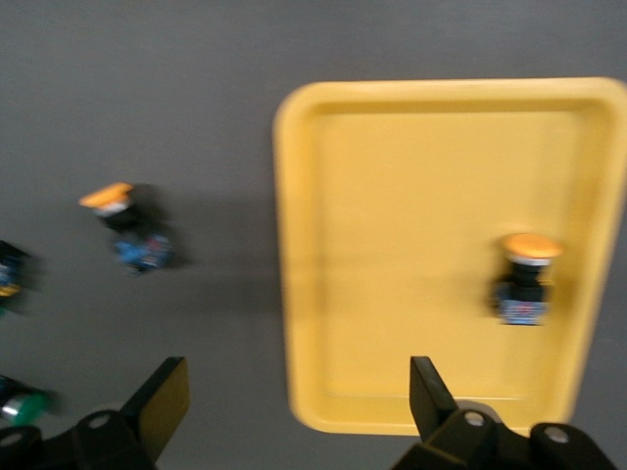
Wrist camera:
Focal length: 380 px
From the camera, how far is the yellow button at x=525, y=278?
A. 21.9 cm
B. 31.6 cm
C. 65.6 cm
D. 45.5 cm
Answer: B.
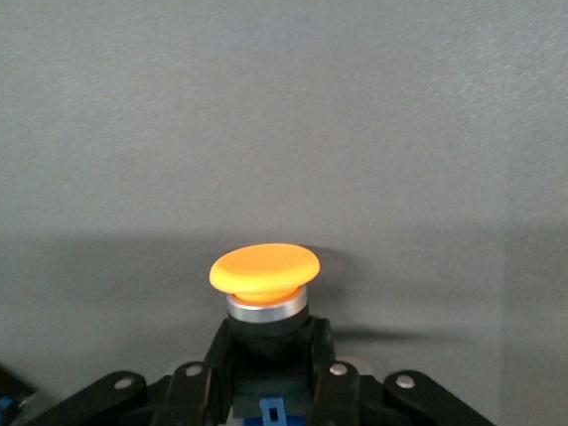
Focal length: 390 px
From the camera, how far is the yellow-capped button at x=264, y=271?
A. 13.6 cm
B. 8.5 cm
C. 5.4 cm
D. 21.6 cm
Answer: A.
